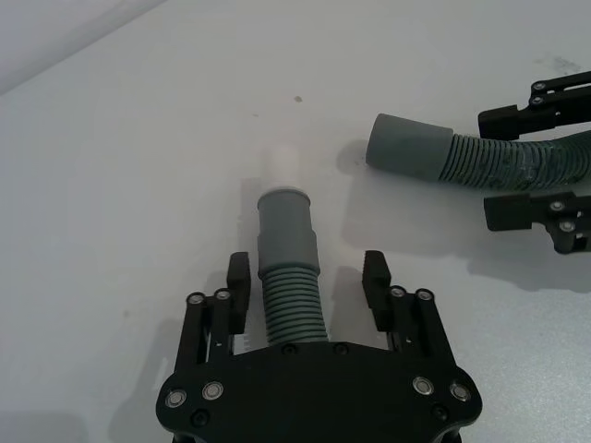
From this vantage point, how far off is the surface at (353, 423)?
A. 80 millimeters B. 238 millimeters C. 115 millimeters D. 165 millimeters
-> A
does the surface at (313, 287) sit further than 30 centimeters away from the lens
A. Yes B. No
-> B
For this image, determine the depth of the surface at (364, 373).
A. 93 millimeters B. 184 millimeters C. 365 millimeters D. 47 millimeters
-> A
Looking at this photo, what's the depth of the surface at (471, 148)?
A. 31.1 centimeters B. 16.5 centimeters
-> B
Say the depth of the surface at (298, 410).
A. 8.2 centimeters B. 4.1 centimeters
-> A
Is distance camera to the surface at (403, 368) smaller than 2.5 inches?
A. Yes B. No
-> B
